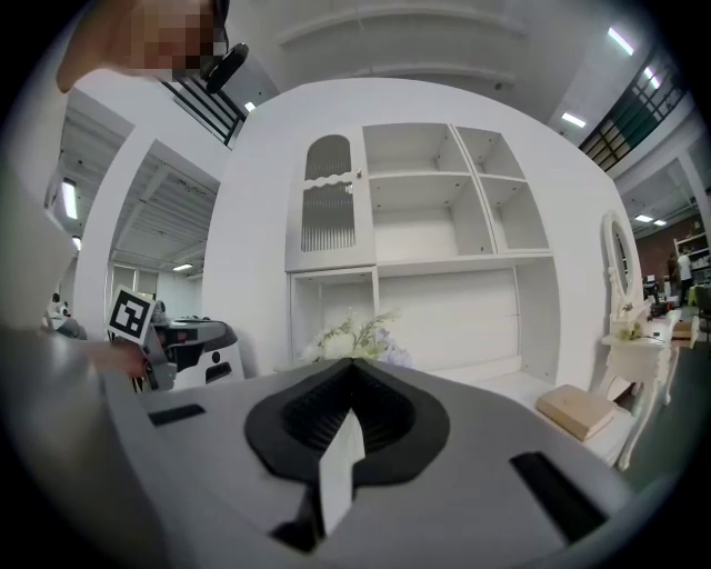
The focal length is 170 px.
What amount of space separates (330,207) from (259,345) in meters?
0.845

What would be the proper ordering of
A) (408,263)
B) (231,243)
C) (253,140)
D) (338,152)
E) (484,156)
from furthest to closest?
(253,140) → (231,243) → (484,156) → (338,152) → (408,263)

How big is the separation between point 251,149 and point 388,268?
66.73 inches

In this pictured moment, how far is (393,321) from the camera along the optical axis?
0.703m

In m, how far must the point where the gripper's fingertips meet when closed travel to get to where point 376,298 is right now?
0.368

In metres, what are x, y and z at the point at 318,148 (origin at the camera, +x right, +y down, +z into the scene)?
(-0.154, -0.533, 0.555)

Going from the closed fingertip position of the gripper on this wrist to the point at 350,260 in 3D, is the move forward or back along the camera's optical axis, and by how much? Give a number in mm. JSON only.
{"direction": "forward", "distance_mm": 375}

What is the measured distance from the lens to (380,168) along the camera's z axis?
76.2cm

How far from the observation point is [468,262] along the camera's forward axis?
0.494 m

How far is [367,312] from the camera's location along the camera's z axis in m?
0.716

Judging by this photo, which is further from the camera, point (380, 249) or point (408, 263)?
point (380, 249)

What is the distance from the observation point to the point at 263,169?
1.043 meters

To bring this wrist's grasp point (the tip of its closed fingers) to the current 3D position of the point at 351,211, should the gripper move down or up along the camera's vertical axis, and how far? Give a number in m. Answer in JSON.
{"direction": "up", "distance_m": 0.274}

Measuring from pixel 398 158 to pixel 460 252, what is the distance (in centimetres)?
55.9

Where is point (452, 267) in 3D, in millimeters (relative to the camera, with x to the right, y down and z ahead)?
(349, -55, 564)

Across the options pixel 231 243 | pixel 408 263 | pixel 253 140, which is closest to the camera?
pixel 408 263

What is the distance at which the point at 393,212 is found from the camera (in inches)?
29.04

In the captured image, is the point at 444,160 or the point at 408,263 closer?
the point at 408,263

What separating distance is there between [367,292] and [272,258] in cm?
59.1

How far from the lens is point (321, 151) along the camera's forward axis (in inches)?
21.66

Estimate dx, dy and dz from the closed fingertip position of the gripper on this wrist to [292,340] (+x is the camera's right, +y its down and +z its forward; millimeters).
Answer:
(-193, 129, 382)

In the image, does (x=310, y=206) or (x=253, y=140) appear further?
(x=253, y=140)

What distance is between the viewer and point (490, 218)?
45.0 cm

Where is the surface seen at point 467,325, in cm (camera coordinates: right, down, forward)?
(48.3, 18.8, 65.0)

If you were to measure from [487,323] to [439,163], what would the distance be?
803mm

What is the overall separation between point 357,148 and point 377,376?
2.318 ft

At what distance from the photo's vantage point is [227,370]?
24.21 inches
